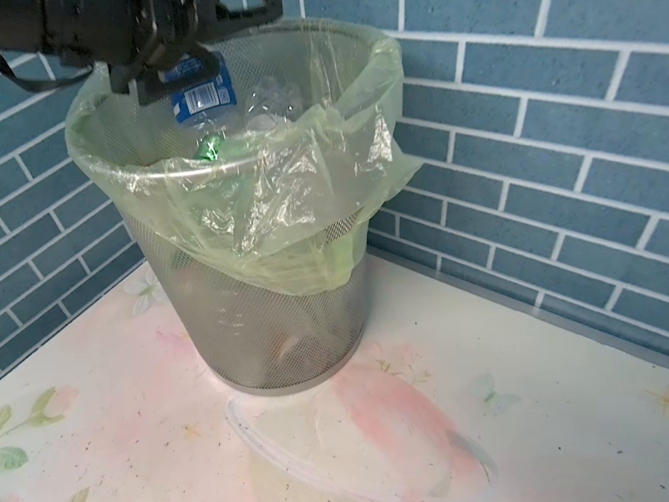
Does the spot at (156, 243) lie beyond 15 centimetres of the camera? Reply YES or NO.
YES
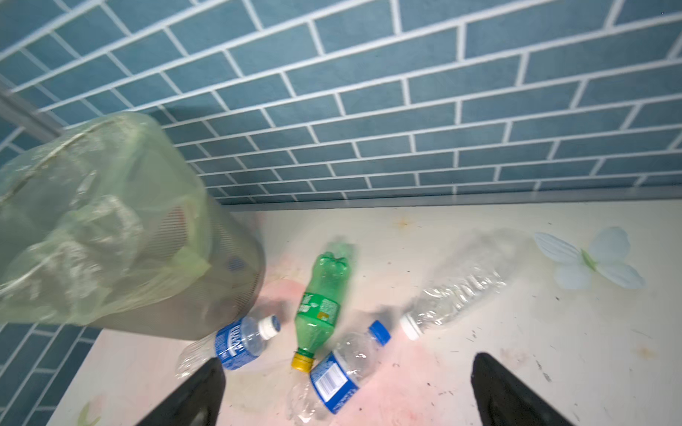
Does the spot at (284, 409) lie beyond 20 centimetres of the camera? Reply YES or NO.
YES
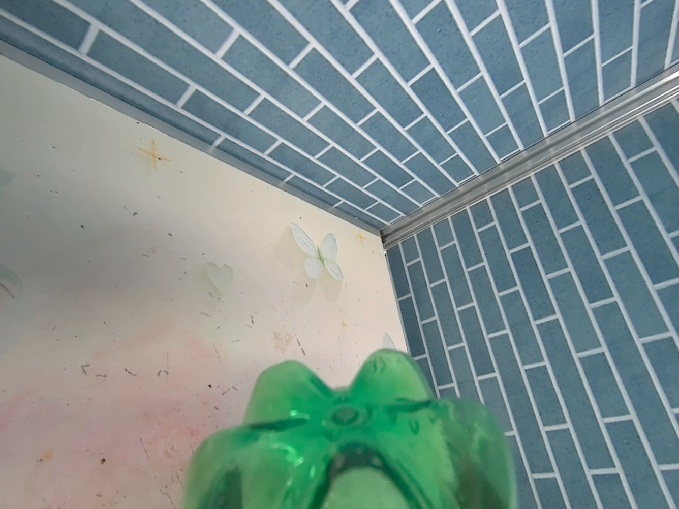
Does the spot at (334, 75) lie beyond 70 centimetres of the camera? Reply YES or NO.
NO
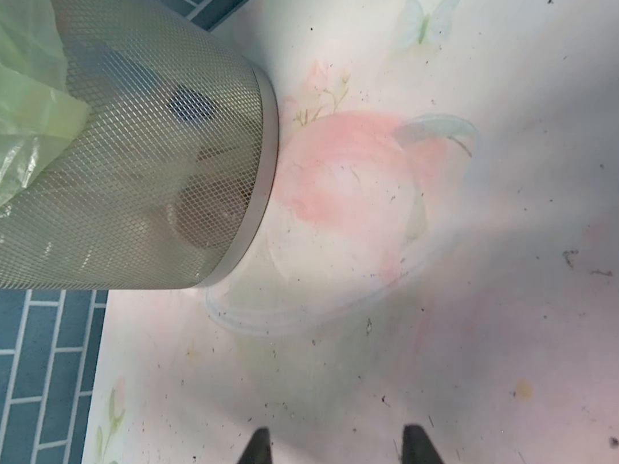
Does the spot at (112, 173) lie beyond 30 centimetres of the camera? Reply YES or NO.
NO
